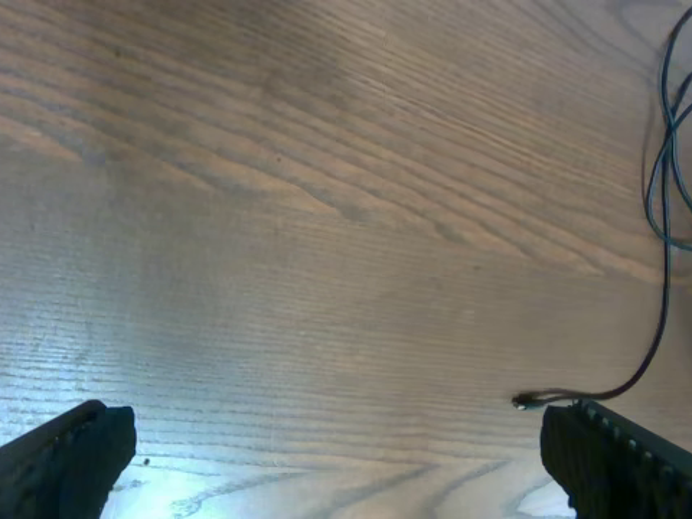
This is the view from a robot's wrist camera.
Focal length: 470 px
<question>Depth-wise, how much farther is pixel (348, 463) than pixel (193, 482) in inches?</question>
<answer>about 2.0 inches</answer>
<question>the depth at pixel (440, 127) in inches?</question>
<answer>about 14.0 inches</answer>
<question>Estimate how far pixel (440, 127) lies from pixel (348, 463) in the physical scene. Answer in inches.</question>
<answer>about 10.2 inches</answer>
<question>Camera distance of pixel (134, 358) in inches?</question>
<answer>about 10.7 inches</answer>
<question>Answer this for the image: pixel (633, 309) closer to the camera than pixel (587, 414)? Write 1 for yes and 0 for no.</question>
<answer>0</answer>
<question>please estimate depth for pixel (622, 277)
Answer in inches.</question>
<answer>about 18.3 inches</answer>
